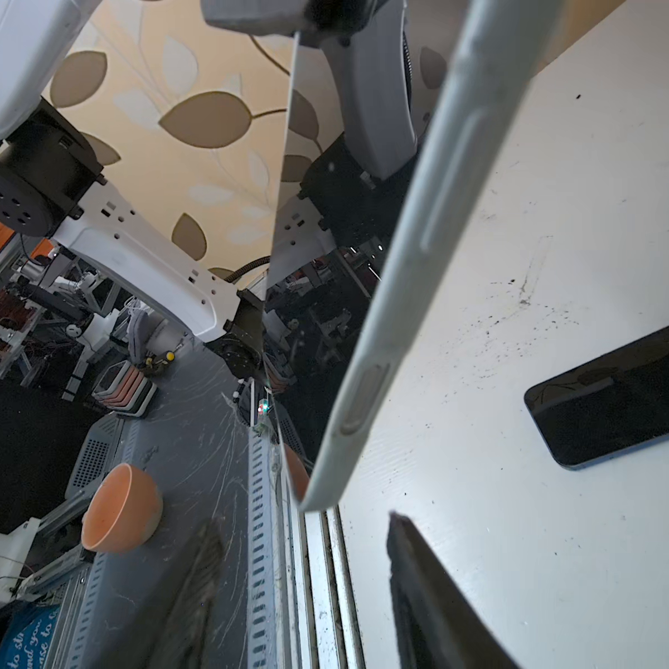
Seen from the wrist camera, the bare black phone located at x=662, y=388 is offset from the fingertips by 0.261 m to the right.
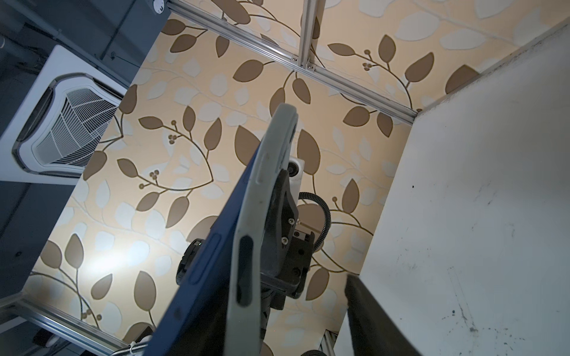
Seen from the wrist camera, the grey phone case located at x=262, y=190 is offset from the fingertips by 0.012 m to the left.
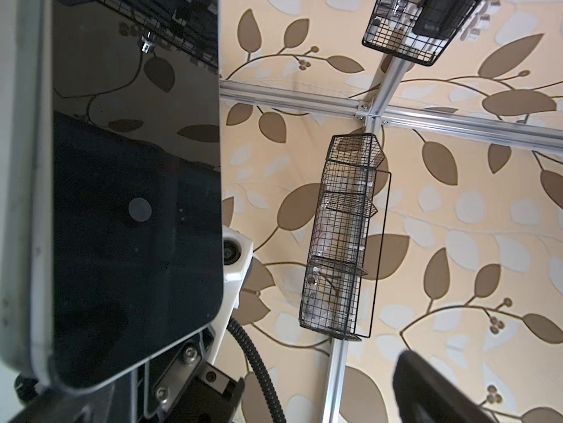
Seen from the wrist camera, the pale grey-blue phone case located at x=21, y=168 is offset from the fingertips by 0.052 m to the left.
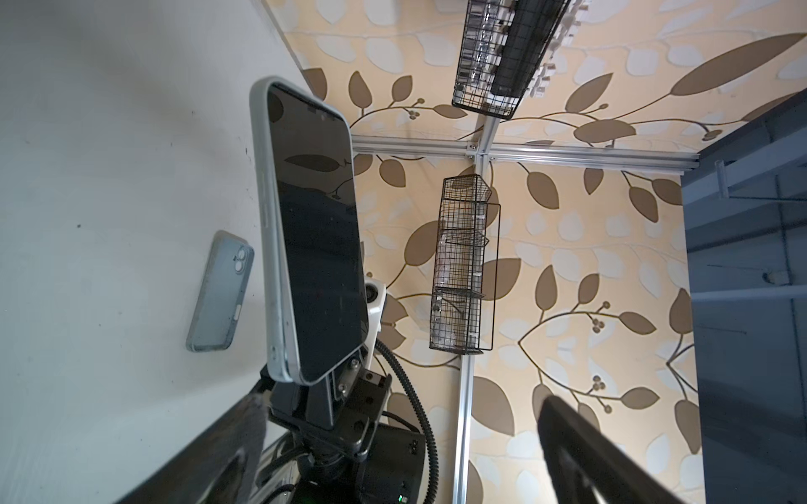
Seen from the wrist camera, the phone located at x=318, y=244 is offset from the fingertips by 0.047 m to the left.
